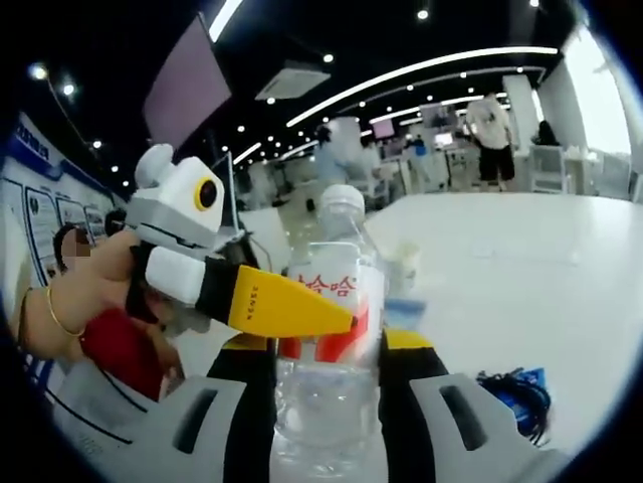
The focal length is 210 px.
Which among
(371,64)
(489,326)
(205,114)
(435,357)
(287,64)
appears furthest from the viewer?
(371,64)

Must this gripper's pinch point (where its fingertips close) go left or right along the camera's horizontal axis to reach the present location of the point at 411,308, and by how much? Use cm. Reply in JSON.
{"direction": "right", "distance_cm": 12.2}

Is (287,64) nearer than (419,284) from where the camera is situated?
No

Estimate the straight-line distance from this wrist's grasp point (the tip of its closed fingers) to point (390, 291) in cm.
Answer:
28.7

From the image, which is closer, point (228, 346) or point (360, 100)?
point (228, 346)

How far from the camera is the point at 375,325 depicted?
0.091 meters

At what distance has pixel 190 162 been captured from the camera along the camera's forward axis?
0.413ft

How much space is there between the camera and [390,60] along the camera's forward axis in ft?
8.843

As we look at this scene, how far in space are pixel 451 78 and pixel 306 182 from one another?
433.2 cm

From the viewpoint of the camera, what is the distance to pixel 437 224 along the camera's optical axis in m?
0.617

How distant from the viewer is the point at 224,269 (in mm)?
82

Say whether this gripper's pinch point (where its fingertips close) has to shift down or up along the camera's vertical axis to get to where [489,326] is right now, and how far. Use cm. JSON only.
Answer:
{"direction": "down", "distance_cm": 7.3}

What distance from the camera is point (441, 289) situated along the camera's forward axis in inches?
13.46

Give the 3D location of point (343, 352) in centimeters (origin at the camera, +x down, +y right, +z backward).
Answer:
(4.8, 0.7, -8.0)

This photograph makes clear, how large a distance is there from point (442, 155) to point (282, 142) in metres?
3.636

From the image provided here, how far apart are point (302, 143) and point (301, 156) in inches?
17.27

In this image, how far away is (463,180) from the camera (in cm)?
205.2

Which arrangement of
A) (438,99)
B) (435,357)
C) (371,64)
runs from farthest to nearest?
(438,99), (371,64), (435,357)

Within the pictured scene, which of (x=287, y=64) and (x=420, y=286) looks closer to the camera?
(x=420, y=286)

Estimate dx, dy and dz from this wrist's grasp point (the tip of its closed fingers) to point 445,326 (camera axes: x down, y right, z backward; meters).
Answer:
(0.076, 0.166, -0.133)

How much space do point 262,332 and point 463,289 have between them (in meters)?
0.368

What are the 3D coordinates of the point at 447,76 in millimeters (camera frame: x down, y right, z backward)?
(-3612, 2732, -3177)

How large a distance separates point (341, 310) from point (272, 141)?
5.310 metres

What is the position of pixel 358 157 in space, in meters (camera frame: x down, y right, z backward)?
(-1.106, 0.442, -2.779)

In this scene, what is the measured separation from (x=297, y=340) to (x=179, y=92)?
793mm

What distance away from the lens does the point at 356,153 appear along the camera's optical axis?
2838mm

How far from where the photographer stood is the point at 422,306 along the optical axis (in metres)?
0.292
